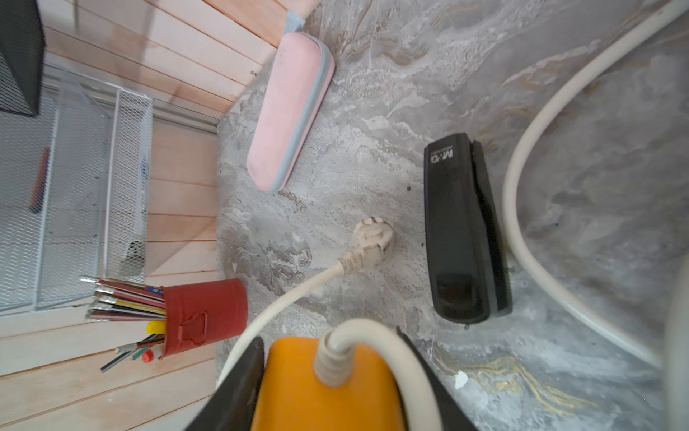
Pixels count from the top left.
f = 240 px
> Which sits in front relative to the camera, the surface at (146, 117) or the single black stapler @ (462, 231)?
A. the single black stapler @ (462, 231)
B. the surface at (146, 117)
A. the single black stapler @ (462, 231)
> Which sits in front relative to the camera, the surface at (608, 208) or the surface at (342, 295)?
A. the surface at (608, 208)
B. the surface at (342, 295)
A. the surface at (608, 208)
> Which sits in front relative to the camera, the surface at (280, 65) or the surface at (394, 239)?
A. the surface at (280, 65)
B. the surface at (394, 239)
B. the surface at (394, 239)
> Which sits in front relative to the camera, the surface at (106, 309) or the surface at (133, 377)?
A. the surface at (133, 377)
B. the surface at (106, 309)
B. the surface at (106, 309)
